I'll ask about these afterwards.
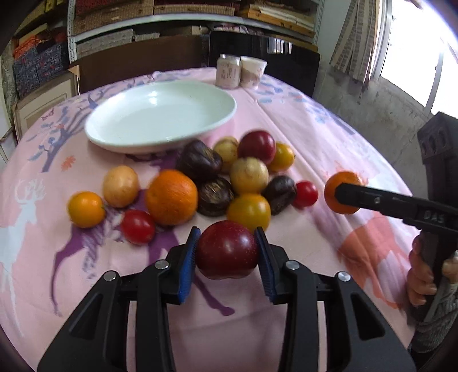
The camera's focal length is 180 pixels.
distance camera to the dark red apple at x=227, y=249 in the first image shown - 0.090 m.
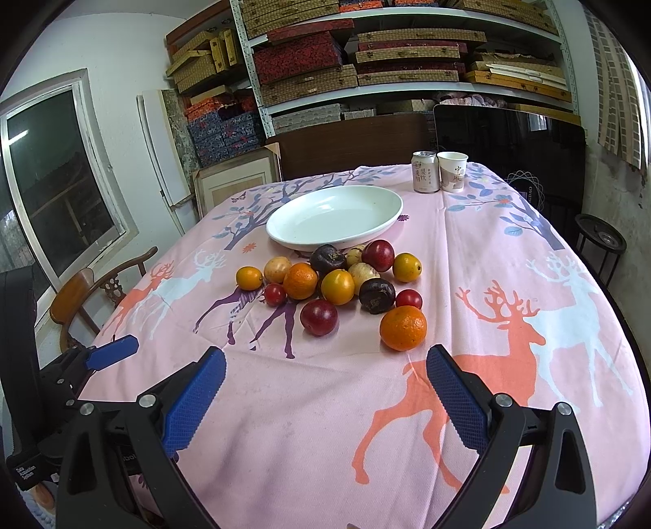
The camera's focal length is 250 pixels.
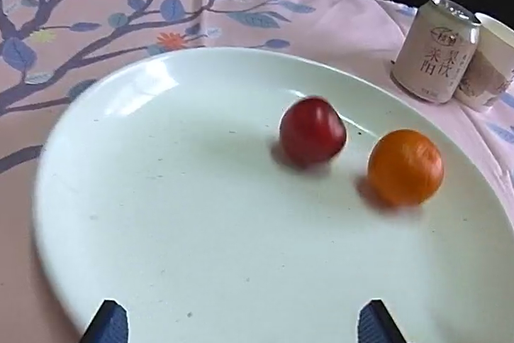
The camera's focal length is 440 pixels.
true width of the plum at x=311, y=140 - 0.039 m.
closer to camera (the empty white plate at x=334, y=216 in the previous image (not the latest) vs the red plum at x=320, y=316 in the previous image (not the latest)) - The red plum.
